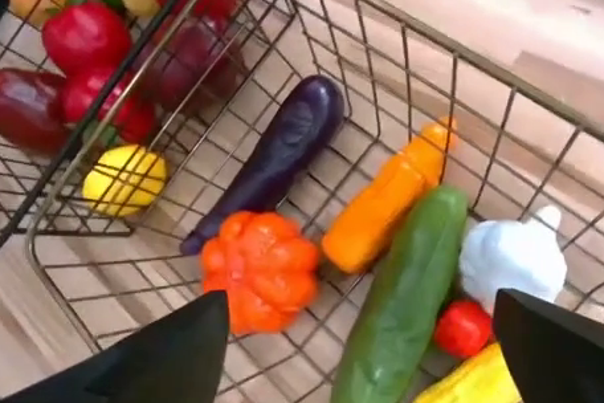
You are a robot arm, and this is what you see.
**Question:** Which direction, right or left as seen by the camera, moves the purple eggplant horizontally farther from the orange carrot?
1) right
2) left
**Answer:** 2)

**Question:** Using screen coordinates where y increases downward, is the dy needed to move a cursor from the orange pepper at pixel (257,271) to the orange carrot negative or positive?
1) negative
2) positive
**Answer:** 1)

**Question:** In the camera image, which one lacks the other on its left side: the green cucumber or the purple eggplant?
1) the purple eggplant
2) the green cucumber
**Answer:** 1)

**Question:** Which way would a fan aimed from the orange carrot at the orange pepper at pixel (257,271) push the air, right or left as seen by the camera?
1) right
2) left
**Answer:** 2)

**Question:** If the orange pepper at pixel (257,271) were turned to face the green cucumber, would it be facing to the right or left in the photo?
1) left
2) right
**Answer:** 2)

